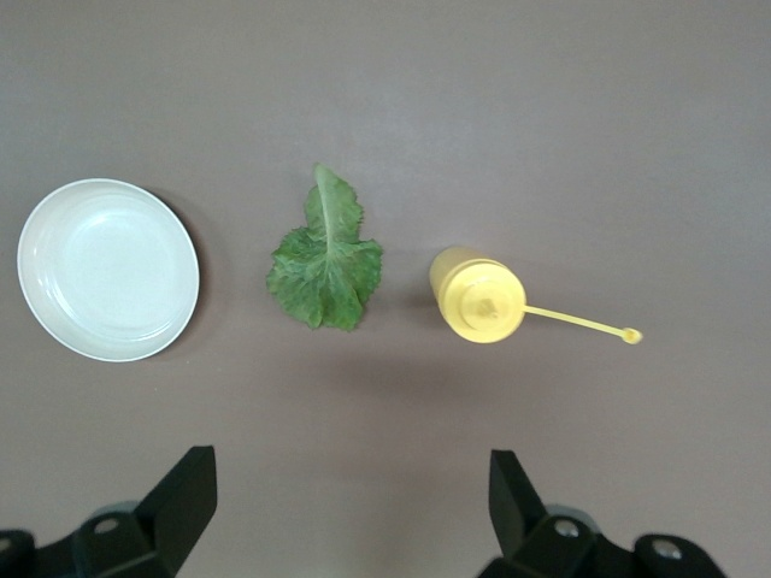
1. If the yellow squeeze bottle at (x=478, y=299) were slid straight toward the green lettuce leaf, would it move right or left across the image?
left
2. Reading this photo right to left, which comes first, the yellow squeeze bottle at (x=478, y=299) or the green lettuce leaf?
the yellow squeeze bottle
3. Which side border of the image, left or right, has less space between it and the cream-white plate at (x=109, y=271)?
left
